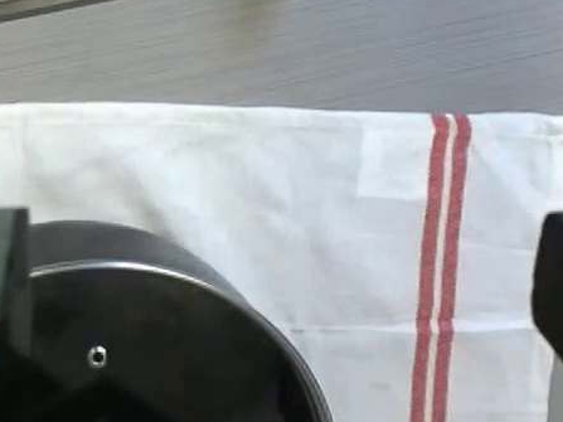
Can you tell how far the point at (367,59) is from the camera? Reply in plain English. It's about 555 mm away.
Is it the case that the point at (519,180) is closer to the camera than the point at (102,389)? nope
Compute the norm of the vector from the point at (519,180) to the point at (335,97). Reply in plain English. They're about 127 mm apart.
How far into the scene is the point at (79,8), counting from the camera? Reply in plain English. Roughly 500 mm.
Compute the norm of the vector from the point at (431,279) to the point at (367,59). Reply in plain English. They're about 142 mm apart.
